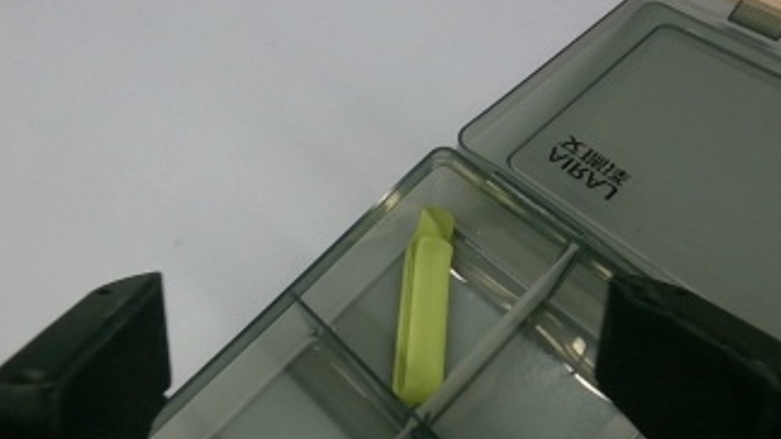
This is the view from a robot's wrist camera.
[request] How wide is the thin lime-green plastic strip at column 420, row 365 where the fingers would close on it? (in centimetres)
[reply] Just about 1.6 cm.
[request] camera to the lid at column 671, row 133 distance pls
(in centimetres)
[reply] About 18.3 cm.
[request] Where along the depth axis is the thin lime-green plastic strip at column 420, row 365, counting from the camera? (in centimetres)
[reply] Around 16.3 cm.
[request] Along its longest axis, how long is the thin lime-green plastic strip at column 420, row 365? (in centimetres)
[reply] It's 6.6 cm long.
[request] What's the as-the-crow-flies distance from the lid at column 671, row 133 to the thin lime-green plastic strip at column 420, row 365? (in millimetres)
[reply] Looks like 122 mm.
